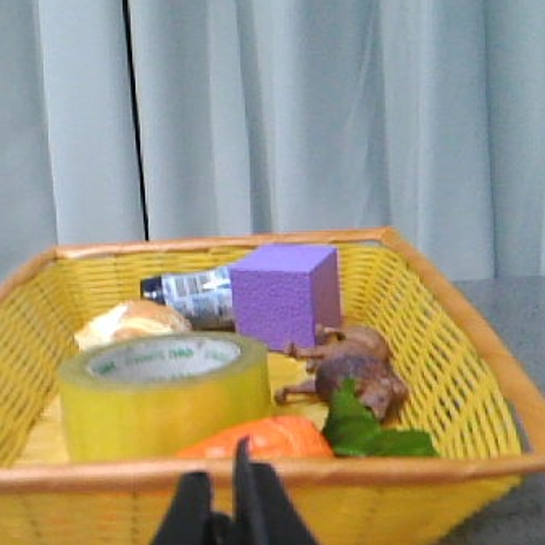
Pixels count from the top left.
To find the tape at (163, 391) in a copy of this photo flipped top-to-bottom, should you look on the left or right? left
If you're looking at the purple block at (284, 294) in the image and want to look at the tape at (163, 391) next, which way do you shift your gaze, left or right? left
